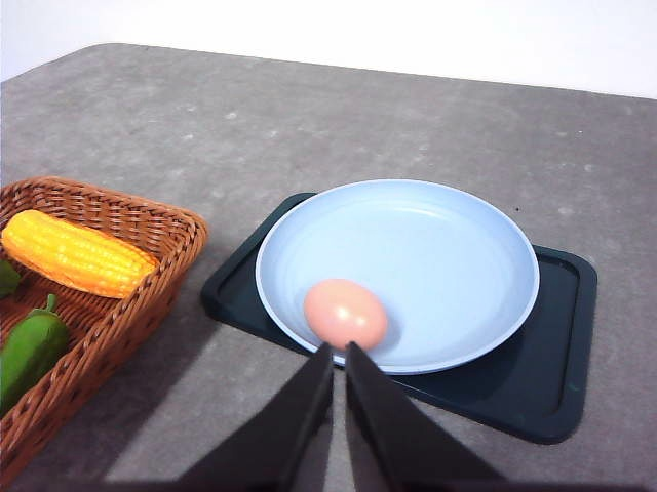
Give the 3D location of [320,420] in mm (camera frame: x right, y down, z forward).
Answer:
(-3, 33, 87)

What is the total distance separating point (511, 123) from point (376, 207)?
25.1 centimetres

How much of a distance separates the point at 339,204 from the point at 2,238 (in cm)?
25.7

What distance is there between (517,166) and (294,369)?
32.1cm

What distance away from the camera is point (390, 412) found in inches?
3.34

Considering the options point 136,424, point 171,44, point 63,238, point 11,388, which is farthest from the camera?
point 171,44

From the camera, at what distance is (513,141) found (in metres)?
0.518

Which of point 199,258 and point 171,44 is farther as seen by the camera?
point 171,44

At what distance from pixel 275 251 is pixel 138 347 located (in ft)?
0.384

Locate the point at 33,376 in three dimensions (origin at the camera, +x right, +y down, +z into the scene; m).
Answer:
(-0.175, 0.076, 0.269)

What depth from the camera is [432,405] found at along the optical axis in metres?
0.283

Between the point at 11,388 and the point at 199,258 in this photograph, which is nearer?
the point at 11,388

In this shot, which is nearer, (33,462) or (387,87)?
(33,462)

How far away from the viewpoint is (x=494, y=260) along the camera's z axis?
349 millimetres

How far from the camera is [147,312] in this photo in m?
0.300

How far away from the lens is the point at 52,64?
0.795m

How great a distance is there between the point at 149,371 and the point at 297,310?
105 mm

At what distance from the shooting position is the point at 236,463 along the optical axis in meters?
0.069

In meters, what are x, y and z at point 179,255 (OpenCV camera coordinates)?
(-0.103, 0.007, 0.303)

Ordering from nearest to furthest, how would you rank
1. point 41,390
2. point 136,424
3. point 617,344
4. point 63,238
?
point 41,390, point 136,424, point 617,344, point 63,238

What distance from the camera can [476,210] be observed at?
1.232ft

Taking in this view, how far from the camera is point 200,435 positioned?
273 millimetres

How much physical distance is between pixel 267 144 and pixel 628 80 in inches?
18.03
